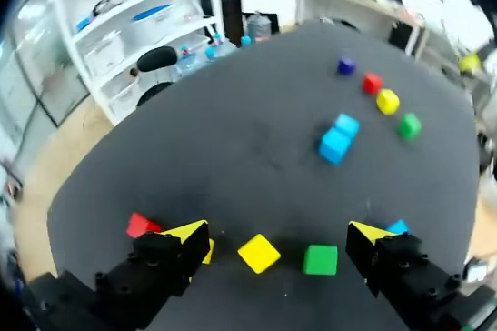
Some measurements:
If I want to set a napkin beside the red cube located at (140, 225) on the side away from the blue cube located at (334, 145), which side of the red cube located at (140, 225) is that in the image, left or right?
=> Left.
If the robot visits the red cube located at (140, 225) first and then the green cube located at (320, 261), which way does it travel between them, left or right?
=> Right.
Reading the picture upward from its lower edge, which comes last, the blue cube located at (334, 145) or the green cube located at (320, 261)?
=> The blue cube.
